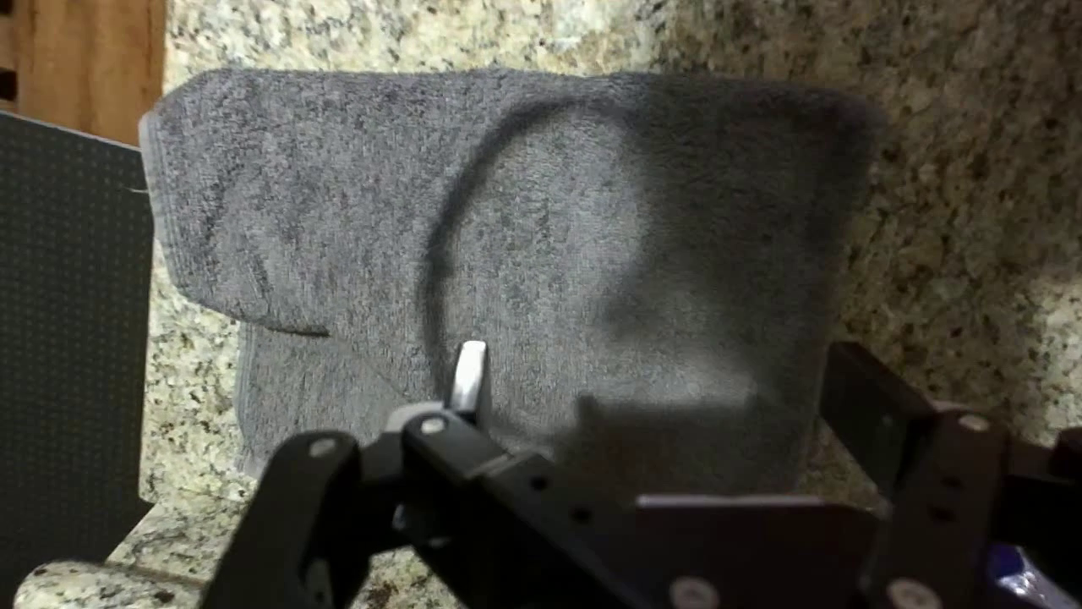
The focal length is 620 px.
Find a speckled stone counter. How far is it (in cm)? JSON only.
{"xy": [973, 212], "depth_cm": 37.8}
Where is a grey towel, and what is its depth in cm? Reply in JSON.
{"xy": [339, 186], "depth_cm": 37.2}
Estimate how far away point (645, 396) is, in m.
0.406
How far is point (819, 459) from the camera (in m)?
0.442
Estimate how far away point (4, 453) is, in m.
1.421
